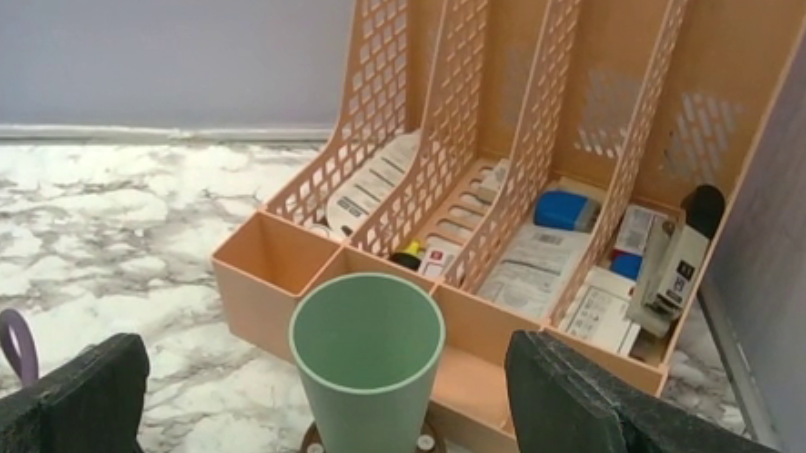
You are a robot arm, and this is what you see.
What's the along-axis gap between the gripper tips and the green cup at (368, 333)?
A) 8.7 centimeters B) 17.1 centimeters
B

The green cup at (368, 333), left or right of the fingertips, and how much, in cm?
Right 1.6 centimeters

